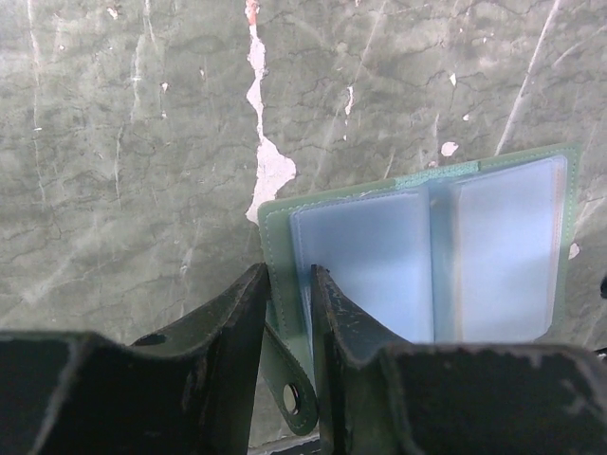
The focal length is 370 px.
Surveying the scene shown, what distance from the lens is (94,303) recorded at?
0.448 feet

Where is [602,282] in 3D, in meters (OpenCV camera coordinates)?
(0.179, 0.031, 0.219)

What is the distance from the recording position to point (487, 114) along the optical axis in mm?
165

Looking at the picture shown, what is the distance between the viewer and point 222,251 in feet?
0.48

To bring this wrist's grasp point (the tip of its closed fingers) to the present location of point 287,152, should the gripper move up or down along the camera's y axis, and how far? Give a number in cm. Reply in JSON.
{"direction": "up", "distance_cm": 4.9}

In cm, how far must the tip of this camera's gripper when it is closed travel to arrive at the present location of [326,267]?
1.2

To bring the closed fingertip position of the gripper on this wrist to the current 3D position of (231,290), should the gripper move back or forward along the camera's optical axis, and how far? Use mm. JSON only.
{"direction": "back", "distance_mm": 38}

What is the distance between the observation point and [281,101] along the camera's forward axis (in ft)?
0.45

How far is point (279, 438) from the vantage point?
17.9cm

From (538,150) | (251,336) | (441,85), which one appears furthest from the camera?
(538,150)

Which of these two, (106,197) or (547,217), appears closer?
(106,197)

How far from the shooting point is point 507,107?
0.17 m

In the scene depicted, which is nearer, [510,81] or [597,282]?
[510,81]

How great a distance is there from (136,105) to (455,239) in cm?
14.1

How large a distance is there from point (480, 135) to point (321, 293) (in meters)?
0.11

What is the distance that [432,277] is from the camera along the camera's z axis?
176mm

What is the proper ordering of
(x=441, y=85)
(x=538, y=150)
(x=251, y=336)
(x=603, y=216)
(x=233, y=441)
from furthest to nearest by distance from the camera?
(x=603, y=216), (x=538, y=150), (x=441, y=85), (x=251, y=336), (x=233, y=441)

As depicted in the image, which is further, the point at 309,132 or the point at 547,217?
the point at 547,217

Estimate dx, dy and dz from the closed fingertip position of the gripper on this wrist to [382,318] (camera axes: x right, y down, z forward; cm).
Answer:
(3.6, 2.2, 2.2)

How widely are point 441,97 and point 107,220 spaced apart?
0.461ft

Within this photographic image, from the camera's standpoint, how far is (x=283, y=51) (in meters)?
0.13

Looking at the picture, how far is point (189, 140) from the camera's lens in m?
0.13

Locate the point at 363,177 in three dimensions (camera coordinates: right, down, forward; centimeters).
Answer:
(2.6, -2.2, 15.5)

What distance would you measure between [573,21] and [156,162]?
0.19m

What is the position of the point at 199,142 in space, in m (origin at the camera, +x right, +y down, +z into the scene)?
(-0.037, -0.031, 0.133)

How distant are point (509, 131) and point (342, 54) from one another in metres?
0.09

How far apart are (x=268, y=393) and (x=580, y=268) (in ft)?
0.62
